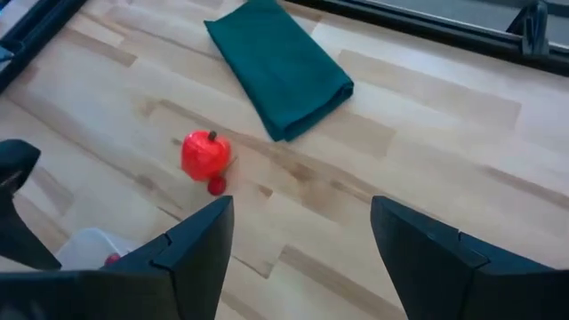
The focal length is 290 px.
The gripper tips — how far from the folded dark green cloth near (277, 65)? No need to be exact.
13 in
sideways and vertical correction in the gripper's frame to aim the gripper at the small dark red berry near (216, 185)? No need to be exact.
4 in left, 4 in down
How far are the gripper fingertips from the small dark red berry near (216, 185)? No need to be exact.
10 in
